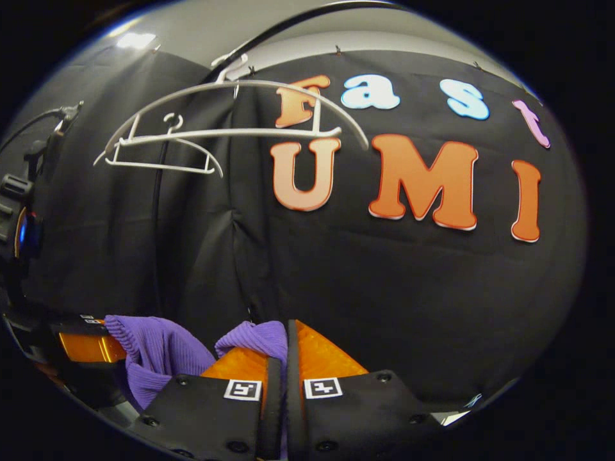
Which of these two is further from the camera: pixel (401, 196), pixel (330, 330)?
pixel (330, 330)
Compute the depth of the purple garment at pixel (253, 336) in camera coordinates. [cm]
10.2
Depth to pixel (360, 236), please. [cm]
69.7
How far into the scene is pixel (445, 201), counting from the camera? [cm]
53.3
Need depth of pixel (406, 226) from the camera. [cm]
61.3
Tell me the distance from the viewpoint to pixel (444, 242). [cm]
54.9
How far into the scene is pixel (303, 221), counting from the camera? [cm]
82.2
